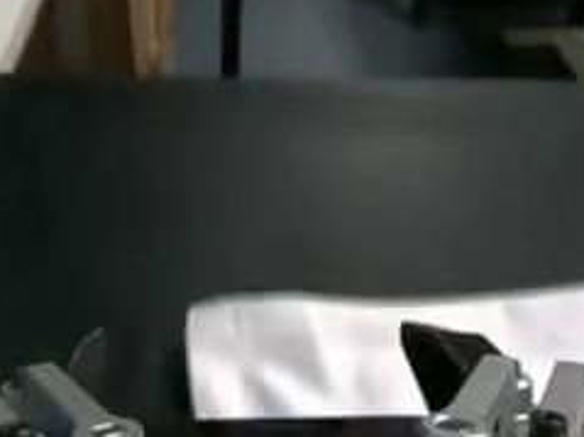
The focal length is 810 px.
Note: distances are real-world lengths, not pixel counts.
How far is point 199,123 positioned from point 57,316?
181 millimetres

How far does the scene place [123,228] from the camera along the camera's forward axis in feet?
1.420

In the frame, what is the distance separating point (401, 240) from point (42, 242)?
0.191 m

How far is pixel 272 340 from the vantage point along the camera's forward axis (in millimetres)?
369

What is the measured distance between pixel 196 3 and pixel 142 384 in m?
2.330

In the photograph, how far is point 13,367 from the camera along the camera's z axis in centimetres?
35.3

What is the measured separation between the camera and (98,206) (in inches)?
17.49

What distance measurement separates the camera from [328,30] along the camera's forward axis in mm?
2417

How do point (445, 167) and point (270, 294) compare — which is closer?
point (270, 294)

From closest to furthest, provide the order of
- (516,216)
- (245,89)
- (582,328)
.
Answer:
(582,328) → (516,216) → (245,89)

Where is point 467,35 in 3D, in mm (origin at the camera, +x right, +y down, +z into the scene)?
(523, -551, 2423)

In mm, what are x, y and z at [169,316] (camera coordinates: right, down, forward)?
(-59, 46, 386)

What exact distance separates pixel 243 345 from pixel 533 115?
280 millimetres

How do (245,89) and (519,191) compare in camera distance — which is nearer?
(519,191)

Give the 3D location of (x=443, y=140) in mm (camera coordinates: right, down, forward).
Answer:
(94, -50, 514)

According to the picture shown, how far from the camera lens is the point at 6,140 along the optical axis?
490 mm

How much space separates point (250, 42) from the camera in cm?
234.5

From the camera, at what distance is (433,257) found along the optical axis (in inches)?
16.86

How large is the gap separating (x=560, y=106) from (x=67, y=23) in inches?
29.18

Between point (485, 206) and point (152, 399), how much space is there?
0.725ft

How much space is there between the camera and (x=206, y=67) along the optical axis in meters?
2.213

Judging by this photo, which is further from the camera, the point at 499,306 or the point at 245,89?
the point at 245,89

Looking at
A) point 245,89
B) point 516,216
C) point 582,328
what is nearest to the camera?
point 582,328
